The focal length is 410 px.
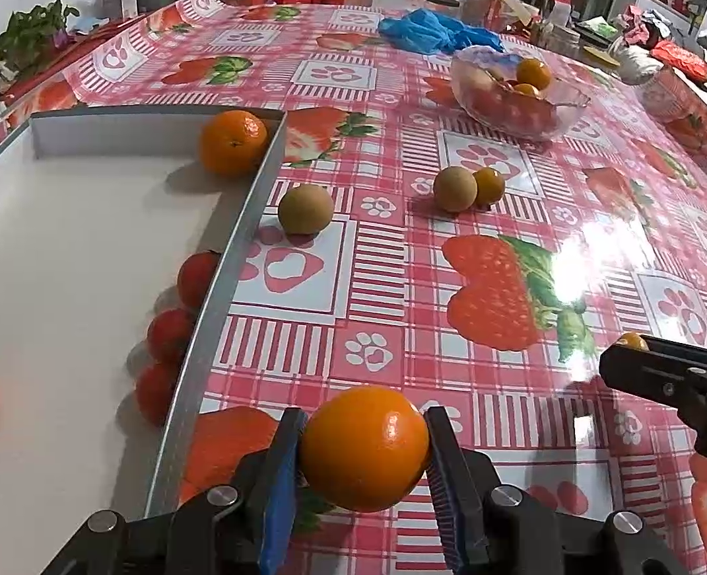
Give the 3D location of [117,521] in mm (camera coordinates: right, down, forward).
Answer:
(-48, 45, 61)

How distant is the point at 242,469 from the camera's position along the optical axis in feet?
0.280

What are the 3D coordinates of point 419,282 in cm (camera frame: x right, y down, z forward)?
(3.2, -0.3, 19.8)

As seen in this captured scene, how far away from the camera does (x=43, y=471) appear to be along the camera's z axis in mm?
114

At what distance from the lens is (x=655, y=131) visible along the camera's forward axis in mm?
428

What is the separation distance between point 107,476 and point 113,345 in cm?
5.8

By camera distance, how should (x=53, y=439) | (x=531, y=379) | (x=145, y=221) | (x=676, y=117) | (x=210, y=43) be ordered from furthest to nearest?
(x=676, y=117)
(x=210, y=43)
(x=145, y=221)
(x=531, y=379)
(x=53, y=439)

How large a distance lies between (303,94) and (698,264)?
0.362 meters

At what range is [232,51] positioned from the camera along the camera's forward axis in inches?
15.40

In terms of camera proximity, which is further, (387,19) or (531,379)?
(387,19)

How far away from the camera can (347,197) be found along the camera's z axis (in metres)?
0.235

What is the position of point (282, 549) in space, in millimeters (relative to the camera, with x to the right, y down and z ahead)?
(-15, 54, 71)

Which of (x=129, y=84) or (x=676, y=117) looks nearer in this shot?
(x=129, y=84)

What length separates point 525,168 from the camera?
11.18 inches

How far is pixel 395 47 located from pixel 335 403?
18.58 inches

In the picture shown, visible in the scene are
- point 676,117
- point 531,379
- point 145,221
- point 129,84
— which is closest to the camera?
point 531,379

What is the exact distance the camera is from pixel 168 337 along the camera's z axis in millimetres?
140

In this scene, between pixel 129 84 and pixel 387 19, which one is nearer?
pixel 129 84

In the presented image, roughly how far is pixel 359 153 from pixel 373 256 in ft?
0.315

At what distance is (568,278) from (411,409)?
158 millimetres

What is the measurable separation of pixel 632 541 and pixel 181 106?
0.288 m

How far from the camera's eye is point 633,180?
0.308 metres

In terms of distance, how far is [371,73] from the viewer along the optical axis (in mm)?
369
